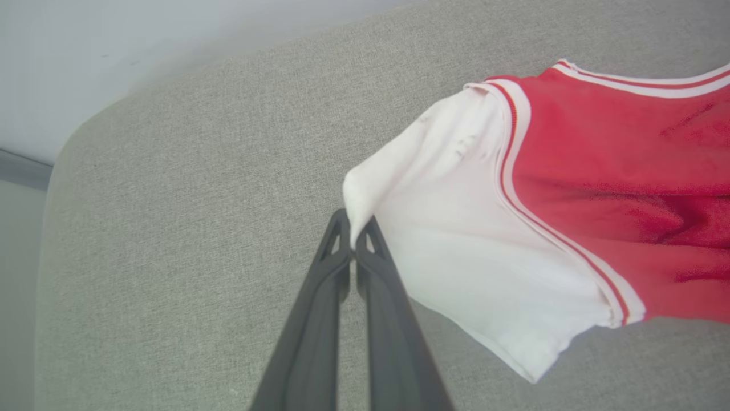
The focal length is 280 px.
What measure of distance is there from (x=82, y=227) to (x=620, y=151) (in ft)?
1.376

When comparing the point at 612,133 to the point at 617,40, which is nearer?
the point at 612,133

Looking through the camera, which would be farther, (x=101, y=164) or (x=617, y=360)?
(x=101, y=164)

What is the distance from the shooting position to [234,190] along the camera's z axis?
0.214 m

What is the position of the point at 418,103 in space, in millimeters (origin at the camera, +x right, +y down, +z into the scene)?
(44, -74, 218)

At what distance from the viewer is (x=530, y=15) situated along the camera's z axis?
24.0cm

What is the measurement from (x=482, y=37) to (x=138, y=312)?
0.351 m

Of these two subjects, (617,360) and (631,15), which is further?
(631,15)

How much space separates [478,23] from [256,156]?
22.5cm

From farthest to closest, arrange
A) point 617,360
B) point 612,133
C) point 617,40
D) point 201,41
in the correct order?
point 201,41 → point 617,40 → point 612,133 → point 617,360

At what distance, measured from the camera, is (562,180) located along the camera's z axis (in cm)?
17.4

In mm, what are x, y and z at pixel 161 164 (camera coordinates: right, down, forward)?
(-171, -28, 234)

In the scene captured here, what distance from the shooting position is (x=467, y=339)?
16.6cm

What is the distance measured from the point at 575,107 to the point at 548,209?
7.5 cm

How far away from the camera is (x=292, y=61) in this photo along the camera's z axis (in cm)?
25.3

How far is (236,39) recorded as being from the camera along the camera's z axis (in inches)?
15.79

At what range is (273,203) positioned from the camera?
0.676ft

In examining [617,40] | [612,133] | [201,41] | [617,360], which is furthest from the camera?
[201,41]

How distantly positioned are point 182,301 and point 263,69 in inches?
8.04

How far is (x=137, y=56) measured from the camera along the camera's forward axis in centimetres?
39.3

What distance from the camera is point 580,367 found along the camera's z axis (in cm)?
15.5

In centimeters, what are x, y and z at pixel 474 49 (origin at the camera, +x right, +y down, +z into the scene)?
(9.4, -12.5, 23.1)

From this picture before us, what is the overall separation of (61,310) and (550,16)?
488 millimetres
